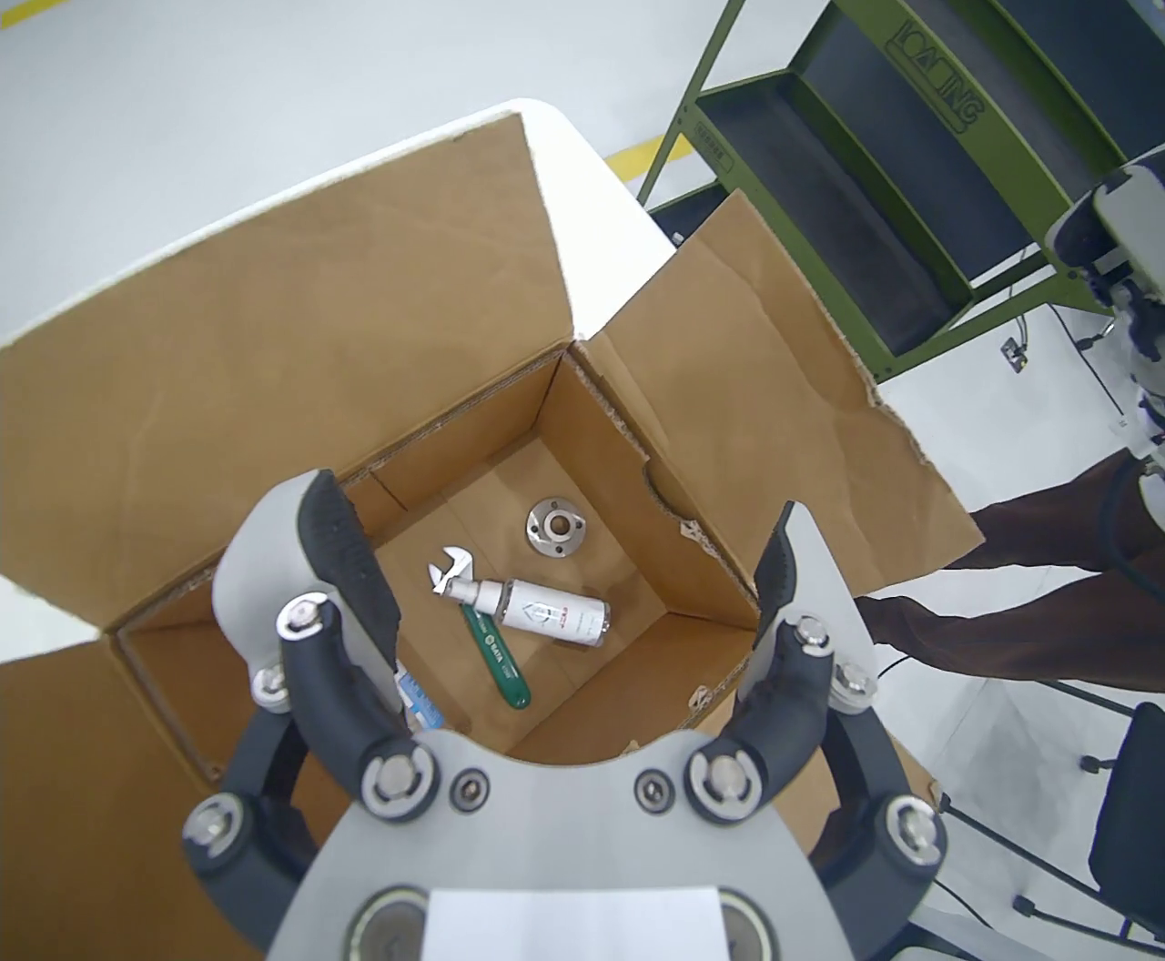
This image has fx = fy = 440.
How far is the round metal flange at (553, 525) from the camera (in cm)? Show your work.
Actual size ≈ 4.7 cm
Opposite edges: (534, 506), (576, 549)
Apparent size = √((576 - 534)² + (549 - 506)²) = 60 px
Distance = focal length · actual size / apparent size = 440 · 4.7 / 60 = 34.5 cm
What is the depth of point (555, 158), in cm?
50.8
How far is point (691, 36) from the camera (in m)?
1.599
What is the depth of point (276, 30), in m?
1.187
